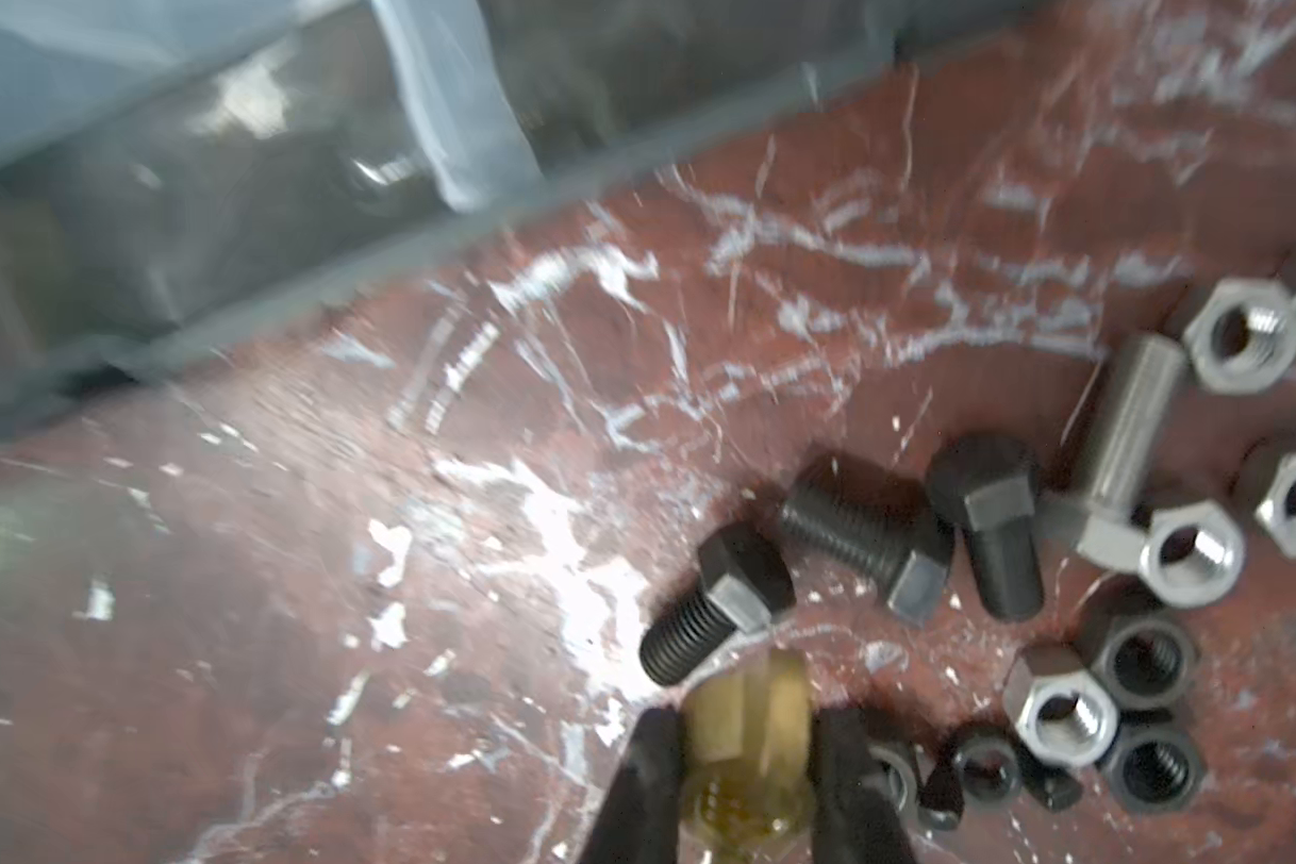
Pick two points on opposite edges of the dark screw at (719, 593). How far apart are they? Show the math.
Real size ≈ 4.1 cm
Edges: (642, 642), (780, 555)
Apparent size = √((780 − 642)² + (642 − 555)²) = 163 px
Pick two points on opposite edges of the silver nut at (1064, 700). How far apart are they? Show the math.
Real size ≈ 2.3 cm
Edges: (1018, 735), (1094, 678)
Apparent size = √((1094 − 1018)² + (735 − 678)²) = 95 px
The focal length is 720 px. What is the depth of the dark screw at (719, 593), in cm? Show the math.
Depth = focal length × real size / apparent size = 720 × 4.1 / 163 = 18.1 cm
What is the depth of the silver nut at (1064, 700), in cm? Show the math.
Depth = focal length × real size / apparent size = 720 × 2.3 / 95 = 17.4 cm
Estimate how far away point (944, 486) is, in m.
0.169
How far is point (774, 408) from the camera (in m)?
0.185
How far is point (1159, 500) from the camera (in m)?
0.177
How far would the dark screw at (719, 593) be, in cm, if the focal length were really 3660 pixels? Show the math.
Depth = focal length × real size / apparent size = 3660 × 4.1 / 163 = 92.1 cm
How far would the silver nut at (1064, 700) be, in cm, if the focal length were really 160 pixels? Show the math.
Depth = focal length × real size / apparent size = 160 × 2.3 / 95 = 3.9 cm
